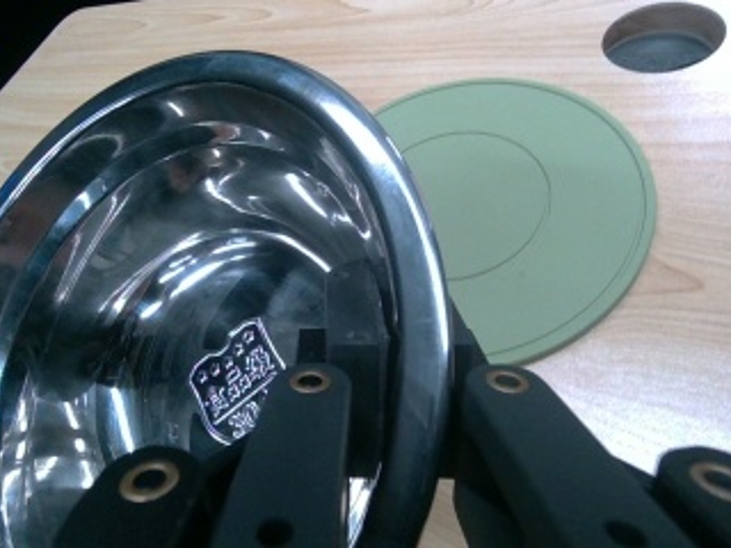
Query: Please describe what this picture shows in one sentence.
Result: A black robotic gripper holds a shiny metal bowl by its rim above a light wooden table on which a round green mat lies.
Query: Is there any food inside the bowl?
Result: No, there is not.
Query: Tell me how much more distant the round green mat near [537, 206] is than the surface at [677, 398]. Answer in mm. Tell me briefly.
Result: Approximately 47 millimeters.
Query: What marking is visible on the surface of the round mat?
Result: Thin concentric circular lines
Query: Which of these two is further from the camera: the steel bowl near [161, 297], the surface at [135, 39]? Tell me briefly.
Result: That's the surface at [135, 39].
